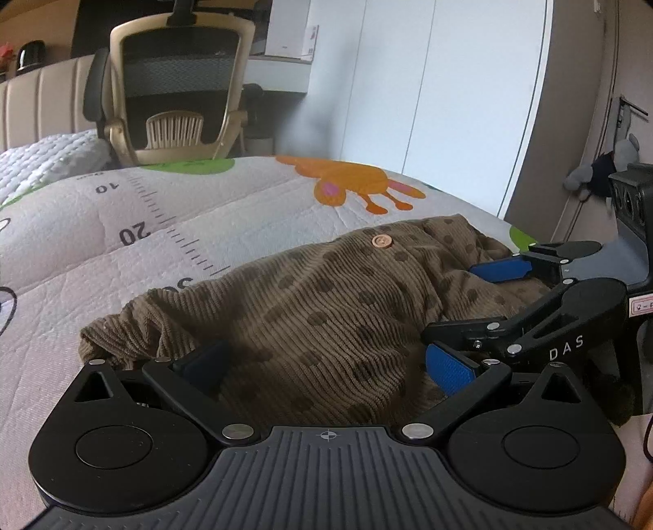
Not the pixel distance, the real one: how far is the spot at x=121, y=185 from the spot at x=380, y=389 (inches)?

About 14 in, straight-line.

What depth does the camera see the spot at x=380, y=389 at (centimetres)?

It's 13 cm away.

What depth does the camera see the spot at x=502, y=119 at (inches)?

Approximately 24 in.

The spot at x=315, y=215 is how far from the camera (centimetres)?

Its depth is about 34 cm.

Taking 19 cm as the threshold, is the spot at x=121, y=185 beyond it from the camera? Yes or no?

yes

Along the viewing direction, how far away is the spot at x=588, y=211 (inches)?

Maybe 32 in.

